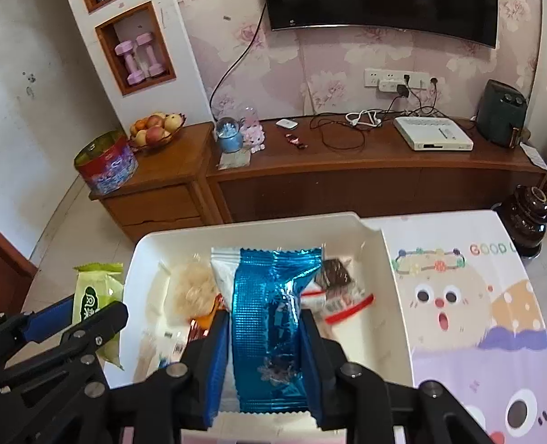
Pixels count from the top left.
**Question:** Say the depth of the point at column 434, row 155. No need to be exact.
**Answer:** 0.96 m.

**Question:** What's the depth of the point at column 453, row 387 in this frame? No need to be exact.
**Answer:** 0.23 m.

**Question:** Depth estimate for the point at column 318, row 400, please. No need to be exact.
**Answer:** 0.07 m.

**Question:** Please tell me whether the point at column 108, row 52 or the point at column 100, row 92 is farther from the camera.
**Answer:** The point at column 100, row 92.

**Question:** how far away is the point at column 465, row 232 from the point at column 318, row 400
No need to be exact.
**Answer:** 0.43 m.

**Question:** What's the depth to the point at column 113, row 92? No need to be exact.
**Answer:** 1.00 m.

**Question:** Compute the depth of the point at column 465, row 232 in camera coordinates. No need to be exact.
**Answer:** 0.37 m.

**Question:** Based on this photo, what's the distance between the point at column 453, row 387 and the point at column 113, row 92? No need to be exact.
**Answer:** 1.45 m.

